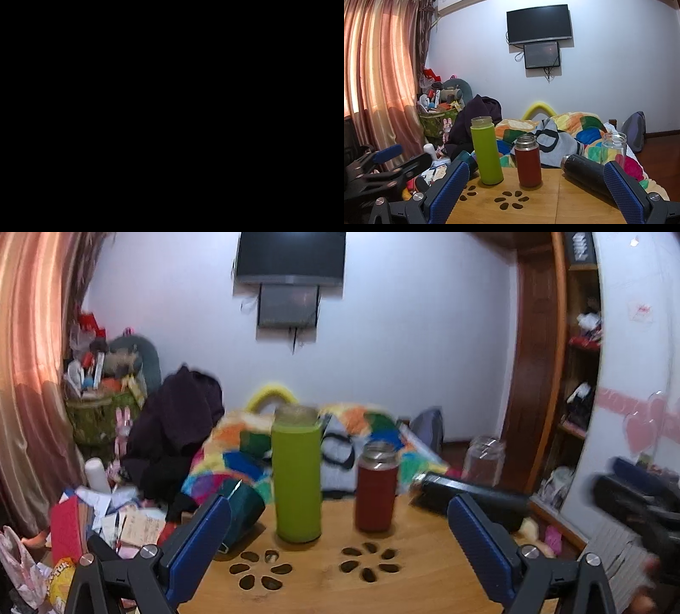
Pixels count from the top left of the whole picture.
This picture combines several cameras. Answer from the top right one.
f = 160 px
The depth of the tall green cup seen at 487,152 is 386 millimetres.
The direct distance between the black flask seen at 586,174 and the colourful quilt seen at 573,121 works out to 739 millimetres.
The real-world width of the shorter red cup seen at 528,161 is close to 60 millimetres.
